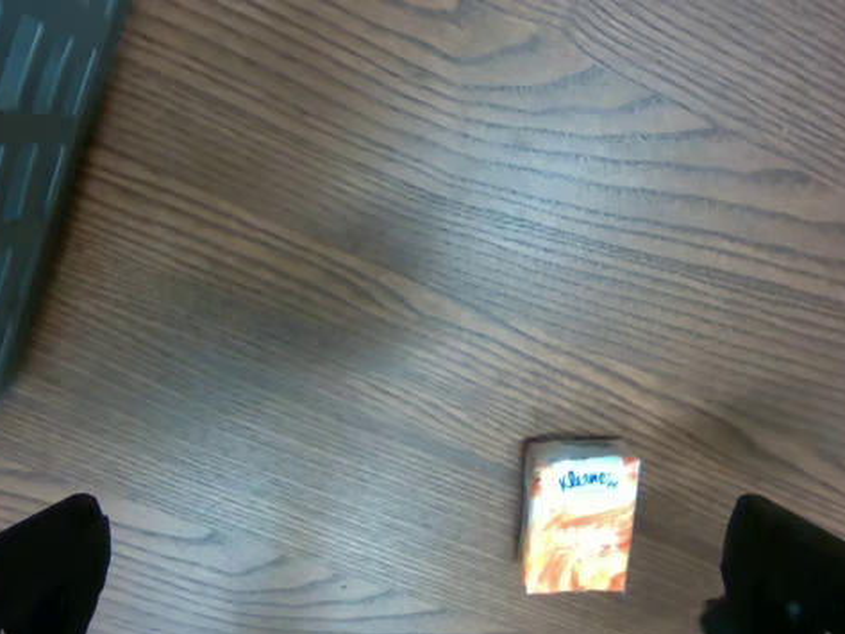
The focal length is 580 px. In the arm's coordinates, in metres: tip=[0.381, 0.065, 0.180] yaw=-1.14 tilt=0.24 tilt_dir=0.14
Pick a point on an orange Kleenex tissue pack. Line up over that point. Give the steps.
Orange Kleenex tissue pack: pixel (579, 483)
Spot straight below the gripper: (376, 307)
Offset right in the picture ≈ 0.097 m
Offset up in the picture ≈ -0.082 m
Picture right, in the arm's axes = (cos(yaw), sin(yaw)) = (cos(-1.14), sin(-1.14)) = (0.418, -0.909)
Picture up, in the arm's axes = (-sin(yaw), cos(yaw)) = (0.909, 0.418)
Move = offset right × picture right + offset up × picture up = 0.097 × (0.418, -0.909) + (-0.082) × (0.909, 0.418) = (-0.034, -0.122) m
Goal = tip + move = (0.381, 0.065) + (-0.034, -0.122) = (0.347, -0.057) m
Distance to move = √((-0.034)² + (-0.122)²) = 0.127 m
Already lined up (within 0.02 m)? 0.127 ≥ 0.02, so no
